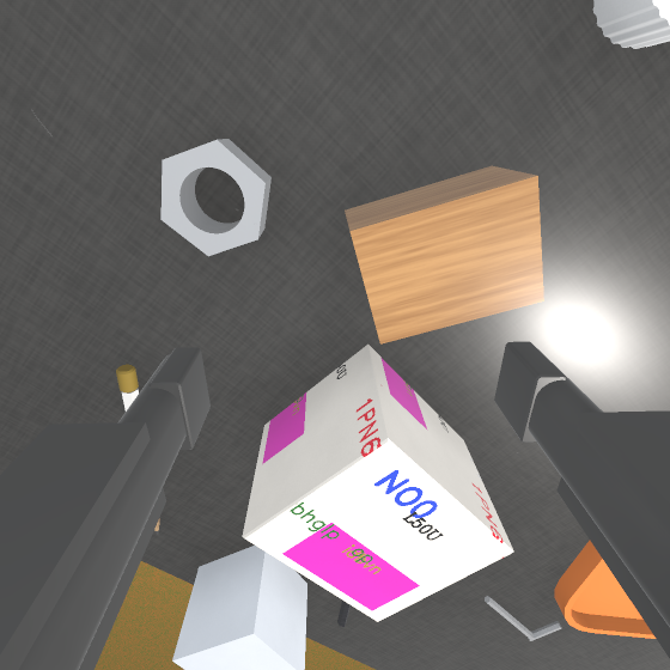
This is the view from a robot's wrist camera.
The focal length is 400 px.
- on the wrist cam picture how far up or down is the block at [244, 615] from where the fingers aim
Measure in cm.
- 18.2 cm down
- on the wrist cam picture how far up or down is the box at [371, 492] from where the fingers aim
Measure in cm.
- 5.0 cm down
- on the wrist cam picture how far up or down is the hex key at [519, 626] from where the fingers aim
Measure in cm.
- 28.6 cm down
